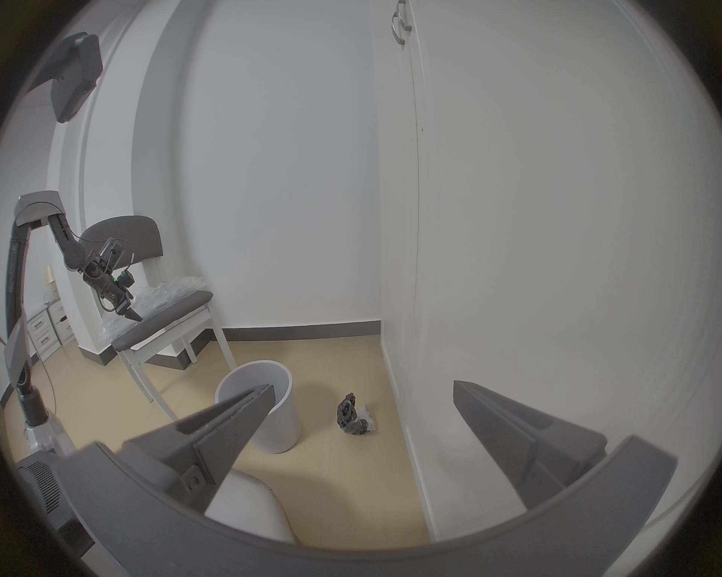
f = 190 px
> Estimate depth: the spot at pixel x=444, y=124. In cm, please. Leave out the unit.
17.6
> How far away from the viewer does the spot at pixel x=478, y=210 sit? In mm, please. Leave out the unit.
158
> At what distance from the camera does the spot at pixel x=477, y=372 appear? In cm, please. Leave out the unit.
17.3
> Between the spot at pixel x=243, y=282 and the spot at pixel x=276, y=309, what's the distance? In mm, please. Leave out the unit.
230
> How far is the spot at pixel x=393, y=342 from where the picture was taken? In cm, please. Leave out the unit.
57.6
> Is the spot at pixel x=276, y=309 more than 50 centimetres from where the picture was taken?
yes
